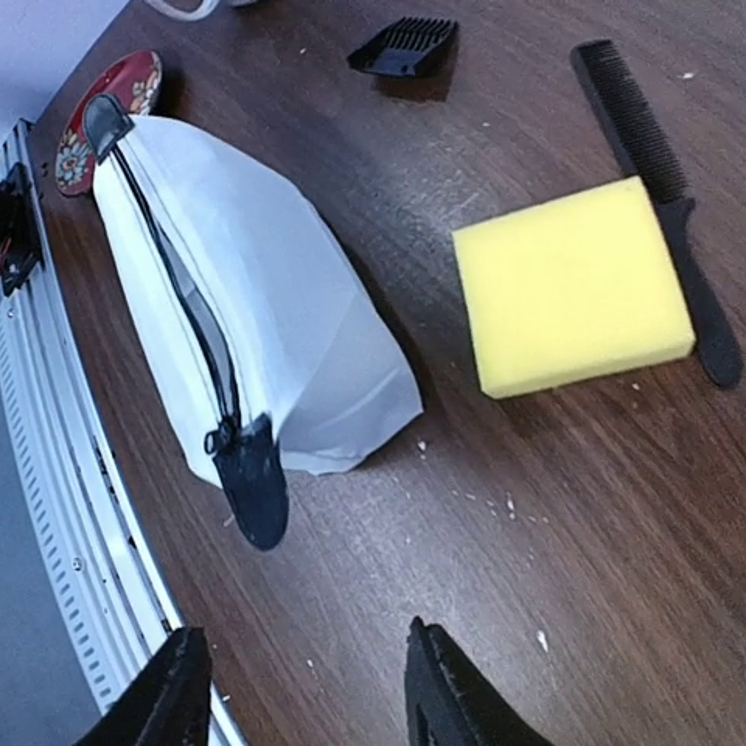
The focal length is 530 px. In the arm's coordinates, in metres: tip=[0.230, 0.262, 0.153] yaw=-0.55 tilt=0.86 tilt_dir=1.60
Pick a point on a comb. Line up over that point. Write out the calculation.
Comb: pixel (620, 108)
Where the gripper would land: (484, 569)
Error right in the picture ≈ 0.101 m
Error up in the picture ≈ 0.201 m
Picture right, in the arm's axes = (cos(yaw), sin(yaw)) = (cos(-0.55), sin(-0.55)) = (0.853, -0.523)
Picture up, in the arm's axes = (-sin(yaw), cos(yaw)) = (0.523, 0.853)
Move = error right · picture right + error up · picture up = 0.101 · (0.853, -0.523) + 0.201 · (0.523, 0.853) = (0.191, 0.119) m
New position = tip + move = (0.230, 0.262) + (0.191, 0.119) = (0.421, 0.381) m
Length of the move = √(0.191² + 0.119²) = 0.225 m
Lined up before moving (within 0.02 m)? 0.225 ≥ 0.02, so no
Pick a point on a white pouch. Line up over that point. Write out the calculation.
White pouch: pixel (278, 366)
Where the gripper would land: (484, 569)
Error right in the picture ≈ -0.034 m
Error up in the picture ≈ 0.073 m
Picture right, in the arm's axes = (cos(yaw), sin(yaw)) = (cos(-0.55), sin(-0.55)) = (0.853, -0.523)
Picture up, in the arm's axes = (-sin(yaw), cos(yaw)) = (0.523, 0.853)
Move = error right · picture right + error up · picture up = -0.034 · (0.853, -0.523) + 0.073 · (0.523, 0.853) = (0.009, 0.080) m
New position = tip + move = (0.230, 0.262) + (0.009, 0.080) = (0.239, 0.342) m
Length of the move = √(0.009² + 0.080²) = 0.081 m
Lined up before moving (within 0.02 m)? 0.081 ≥ 0.02, so no
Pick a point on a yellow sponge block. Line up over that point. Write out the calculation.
Yellow sponge block: pixel (572, 291)
Where the gripper would land: (484, 569)
Error right in the picture ≈ 0.053 m
Error up in the picture ≈ 0.103 m
Picture right, in the arm's axes = (cos(yaw), sin(yaw)) = (cos(-0.55), sin(-0.55)) = (0.853, -0.523)
Picture up, in the arm's axes = (-sin(yaw), cos(yaw)) = (0.523, 0.853)
Move = error right · picture right + error up · picture up = 0.053 · (0.853, -0.523) + 0.103 · (0.523, 0.853) = (0.099, 0.060) m
New position = tip + move = (0.230, 0.262) + (0.099, 0.060) = (0.329, 0.322) m
Length of the move = √(0.099² + 0.060²) = 0.116 m
Lined up before moving (within 0.02 m)? 0.116 ≥ 0.02, so no
